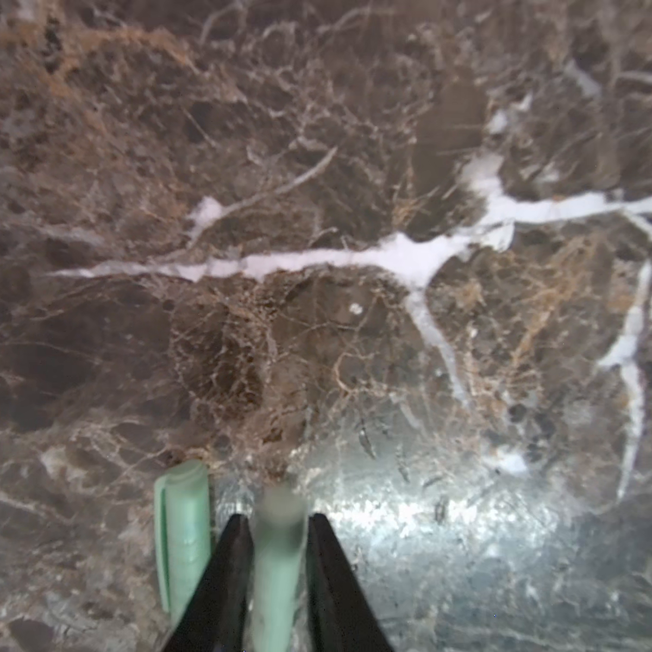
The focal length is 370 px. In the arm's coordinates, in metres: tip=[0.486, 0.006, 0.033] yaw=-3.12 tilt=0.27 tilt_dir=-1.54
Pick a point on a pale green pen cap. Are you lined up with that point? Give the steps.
Pale green pen cap: pixel (182, 485)
Going straight down, the gripper lands at: (278, 479)
Error right in the picture ≈ -0.027 m
Error up in the picture ≈ 0.006 m
Picture right, in the arm's axes = (cos(yaw), sin(yaw)) = (cos(-3.12), sin(-3.12)) = (-1.000, -0.022)
Picture up, in the arm's axes = (-sin(yaw), cos(yaw)) = (0.022, -1.000)
Move = error right * picture right + error up * picture up = -0.027 * (-1.000, -0.022) + 0.006 * (0.022, -1.000) = (0.027, -0.005) m
Goal = tip + move = (0.486, 0.006) + (0.027, -0.005) = (0.513, 0.001) m
Length of the move = sqrt(0.027^2 + (-0.005)^2) = 0.027 m
Lined up (within 0.02 m)? 0.027 >= 0.02, so no
